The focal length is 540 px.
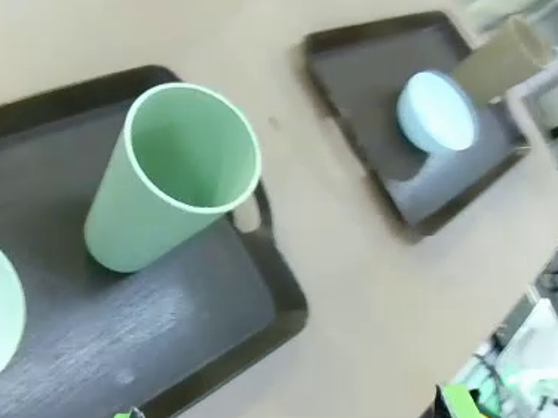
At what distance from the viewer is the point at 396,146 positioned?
676 millimetres

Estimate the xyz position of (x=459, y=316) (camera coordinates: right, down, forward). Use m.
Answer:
(0.221, 0.131, 0.626)

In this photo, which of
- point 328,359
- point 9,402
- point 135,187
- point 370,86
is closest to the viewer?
point 135,187

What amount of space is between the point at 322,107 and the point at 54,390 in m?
0.435

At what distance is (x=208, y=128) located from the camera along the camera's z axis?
0.357m

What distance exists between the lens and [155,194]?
28.9 cm

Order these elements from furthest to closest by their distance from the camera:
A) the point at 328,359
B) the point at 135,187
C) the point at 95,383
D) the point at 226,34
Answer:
the point at 226,34, the point at 328,359, the point at 95,383, the point at 135,187

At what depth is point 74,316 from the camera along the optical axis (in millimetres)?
391

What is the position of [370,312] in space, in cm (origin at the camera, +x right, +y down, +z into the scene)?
(9.7, 10.9, 55.6)

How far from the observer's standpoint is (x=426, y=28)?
0.838m

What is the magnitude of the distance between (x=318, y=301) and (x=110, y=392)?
22.5 centimetres

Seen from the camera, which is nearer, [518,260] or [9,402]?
[9,402]

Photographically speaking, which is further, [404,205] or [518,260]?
[518,260]

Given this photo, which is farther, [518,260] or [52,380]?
[518,260]

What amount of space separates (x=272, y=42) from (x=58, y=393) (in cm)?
46.3

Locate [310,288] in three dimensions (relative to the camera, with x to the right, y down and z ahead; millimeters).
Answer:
(32, 78, 527)

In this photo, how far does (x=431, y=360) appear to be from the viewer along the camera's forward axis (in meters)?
0.575

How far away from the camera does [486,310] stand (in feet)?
2.161

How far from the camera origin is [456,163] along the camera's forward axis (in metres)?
0.732

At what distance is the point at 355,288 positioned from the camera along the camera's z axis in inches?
21.92

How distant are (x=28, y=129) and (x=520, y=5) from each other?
8.339 feet

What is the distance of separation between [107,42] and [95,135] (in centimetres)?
11.6

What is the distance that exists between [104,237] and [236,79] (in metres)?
0.274
